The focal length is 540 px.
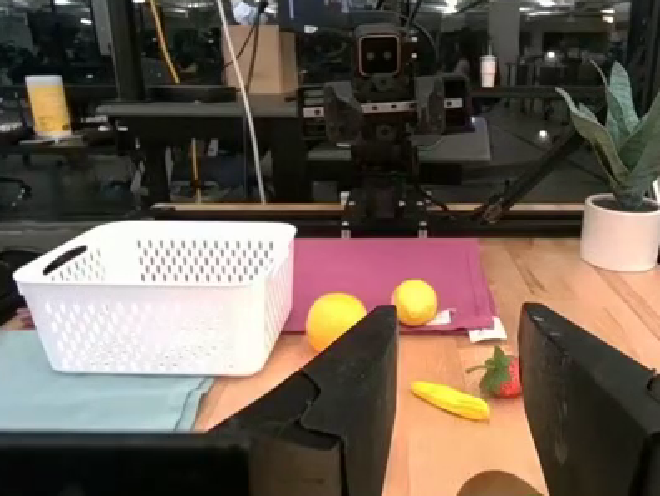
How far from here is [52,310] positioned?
1.427 ft

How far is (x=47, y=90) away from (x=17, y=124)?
17.1 centimetres

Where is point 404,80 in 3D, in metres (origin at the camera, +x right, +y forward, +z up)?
(0.080, 0.557, 0.176)

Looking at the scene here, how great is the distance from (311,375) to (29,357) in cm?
48.2

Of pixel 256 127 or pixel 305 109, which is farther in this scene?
pixel 256 127

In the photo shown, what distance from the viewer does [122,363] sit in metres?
0.446

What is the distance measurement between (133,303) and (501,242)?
0.476 m

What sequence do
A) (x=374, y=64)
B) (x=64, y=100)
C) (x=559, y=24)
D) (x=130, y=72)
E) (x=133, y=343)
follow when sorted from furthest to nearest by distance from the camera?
(x=559, y=24) → (x=64, y=100) → (x=130, y=72) → (x=374, y=64) → (x=133, y=343)

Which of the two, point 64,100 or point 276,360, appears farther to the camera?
point 64,100

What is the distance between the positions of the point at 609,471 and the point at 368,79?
54.0 cm

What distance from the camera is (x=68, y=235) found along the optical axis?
10.941ft

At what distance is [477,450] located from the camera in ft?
1.123

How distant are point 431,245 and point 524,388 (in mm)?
601

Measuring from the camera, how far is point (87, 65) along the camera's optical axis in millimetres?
3353

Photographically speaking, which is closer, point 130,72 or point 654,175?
point 654,175

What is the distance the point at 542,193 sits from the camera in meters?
0.793

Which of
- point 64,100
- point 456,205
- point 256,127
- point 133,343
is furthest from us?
point 64,100

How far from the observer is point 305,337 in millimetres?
497

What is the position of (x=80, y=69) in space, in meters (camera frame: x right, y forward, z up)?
(-1.431, 3.351, 1.044)

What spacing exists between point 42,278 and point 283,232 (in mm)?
197

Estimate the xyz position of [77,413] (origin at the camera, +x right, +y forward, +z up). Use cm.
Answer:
(-17.4, 40.7, -11.5)

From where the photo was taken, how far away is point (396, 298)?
0.496m

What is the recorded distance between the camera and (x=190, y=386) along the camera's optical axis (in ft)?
1.404
